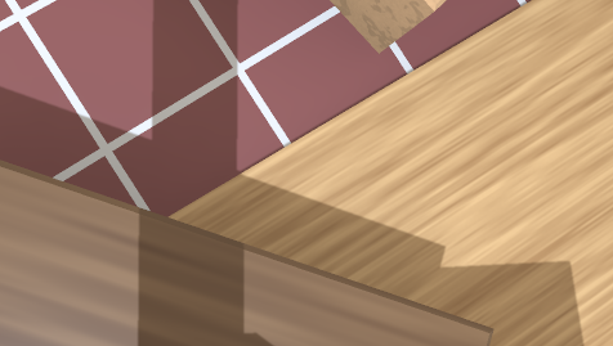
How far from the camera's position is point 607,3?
20.9cm

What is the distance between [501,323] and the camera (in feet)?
0.63

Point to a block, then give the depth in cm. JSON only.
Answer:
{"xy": [125, 332], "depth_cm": 13.5}

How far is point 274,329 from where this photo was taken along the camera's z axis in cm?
14.1

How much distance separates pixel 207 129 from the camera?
182 mm

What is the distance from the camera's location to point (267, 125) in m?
0.19

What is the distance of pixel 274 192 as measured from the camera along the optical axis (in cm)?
18.2

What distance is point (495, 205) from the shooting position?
195 mm

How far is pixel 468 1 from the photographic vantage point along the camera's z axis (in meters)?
0.20
